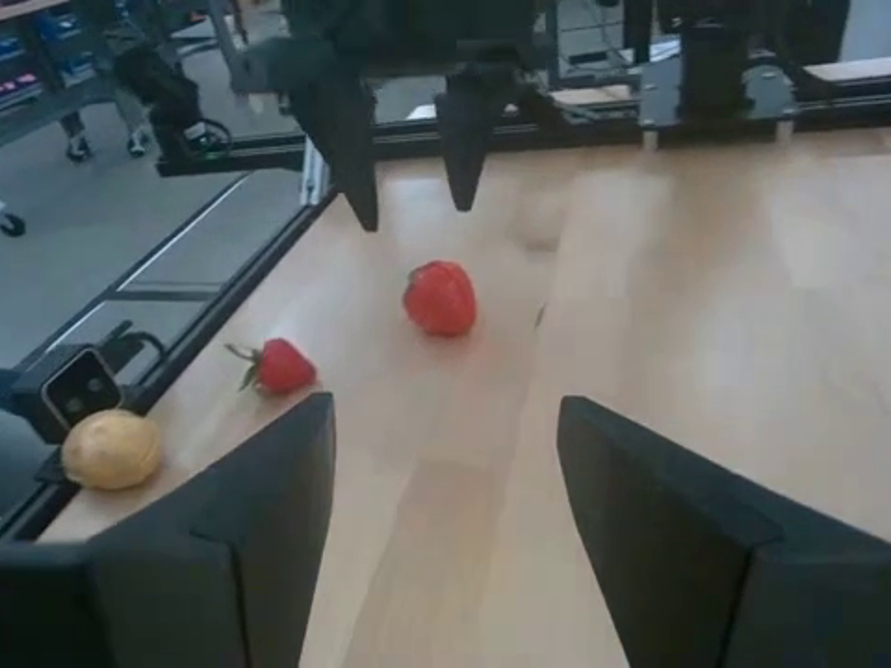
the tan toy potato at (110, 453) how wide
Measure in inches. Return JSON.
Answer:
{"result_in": 2.0}
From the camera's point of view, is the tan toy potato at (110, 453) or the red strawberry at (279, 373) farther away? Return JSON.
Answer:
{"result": "red strawberry"}
